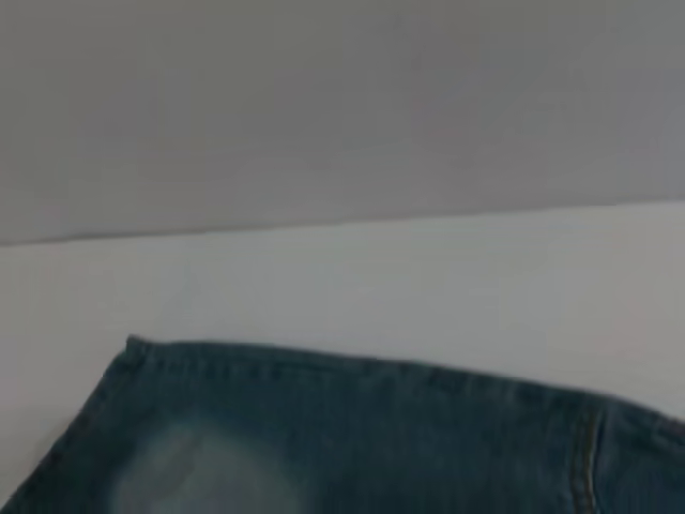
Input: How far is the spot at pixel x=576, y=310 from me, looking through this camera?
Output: 15.5 inches
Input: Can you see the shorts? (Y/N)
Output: Y
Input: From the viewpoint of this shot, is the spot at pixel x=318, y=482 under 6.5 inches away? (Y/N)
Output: N
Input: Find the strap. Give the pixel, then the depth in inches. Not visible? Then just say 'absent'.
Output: absent
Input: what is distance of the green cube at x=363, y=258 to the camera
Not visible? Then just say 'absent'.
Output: absent
